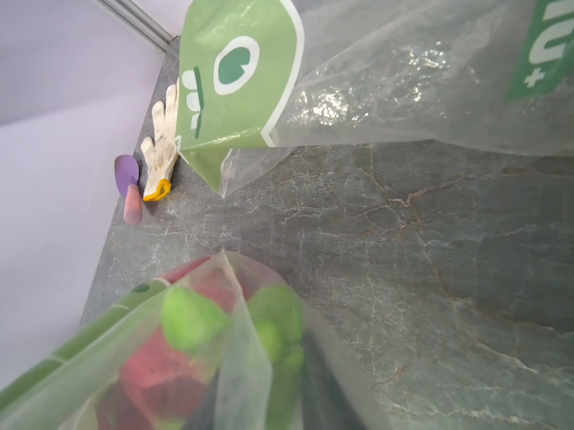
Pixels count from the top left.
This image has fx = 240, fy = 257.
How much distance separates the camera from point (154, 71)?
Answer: Around 21 in.
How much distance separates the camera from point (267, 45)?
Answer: Around 6 in.
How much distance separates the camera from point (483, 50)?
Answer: Around 4 in.
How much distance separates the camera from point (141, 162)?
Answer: Around 18 in.
